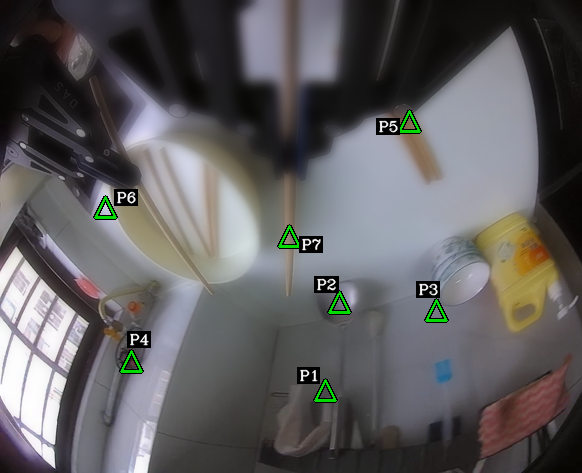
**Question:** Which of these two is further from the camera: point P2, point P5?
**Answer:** My answer is point P2.

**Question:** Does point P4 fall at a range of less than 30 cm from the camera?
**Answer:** no

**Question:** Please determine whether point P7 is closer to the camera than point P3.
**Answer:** yes

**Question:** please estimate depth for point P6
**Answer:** The camera is 43.1 cm from point P6.

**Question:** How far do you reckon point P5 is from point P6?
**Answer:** They're about 67.6 cm apart.

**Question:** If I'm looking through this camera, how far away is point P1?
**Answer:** 39.6 cm, roughly.

